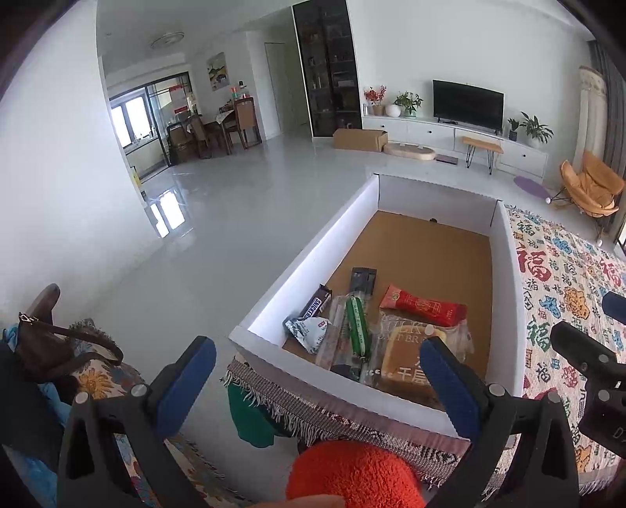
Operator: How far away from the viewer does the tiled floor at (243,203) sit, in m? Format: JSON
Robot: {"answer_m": 1.973}
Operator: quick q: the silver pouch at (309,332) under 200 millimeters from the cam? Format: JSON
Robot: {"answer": false}
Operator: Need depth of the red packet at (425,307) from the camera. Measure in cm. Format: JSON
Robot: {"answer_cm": 30.9}
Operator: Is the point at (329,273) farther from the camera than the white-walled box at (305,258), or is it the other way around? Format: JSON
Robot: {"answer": "point at (329,273)"}
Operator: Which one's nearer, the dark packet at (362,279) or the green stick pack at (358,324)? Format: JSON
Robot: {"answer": "green stick pack"}
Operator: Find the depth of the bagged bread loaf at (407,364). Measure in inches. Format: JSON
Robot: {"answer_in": 8.9}
